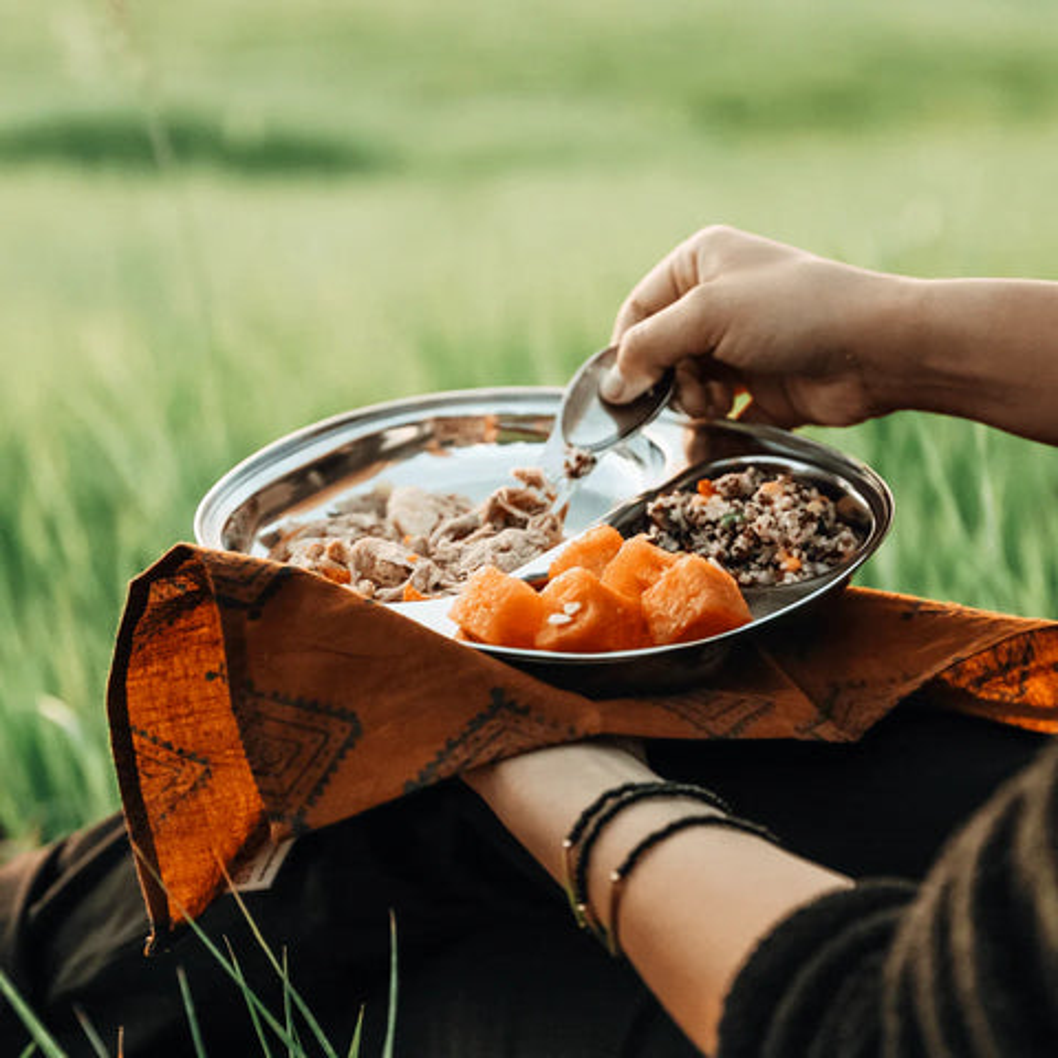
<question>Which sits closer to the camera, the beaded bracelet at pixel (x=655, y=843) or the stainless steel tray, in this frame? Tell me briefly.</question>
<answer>Going with the beaded bracelet.</answer>
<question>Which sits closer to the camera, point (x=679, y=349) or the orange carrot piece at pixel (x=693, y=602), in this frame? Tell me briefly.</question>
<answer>Going with the orange carrot piece at pixel (x=693, y=602).</answer>
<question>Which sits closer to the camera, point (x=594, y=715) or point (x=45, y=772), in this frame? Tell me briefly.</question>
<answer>Going with point (x=594, y=715).</answer>
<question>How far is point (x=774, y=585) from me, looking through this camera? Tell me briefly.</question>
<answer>Maybe 64.4 cm.</answer>
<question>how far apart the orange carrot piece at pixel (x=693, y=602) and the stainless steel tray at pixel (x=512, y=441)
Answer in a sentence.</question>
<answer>The distance is about 23.0 cm.</answer>
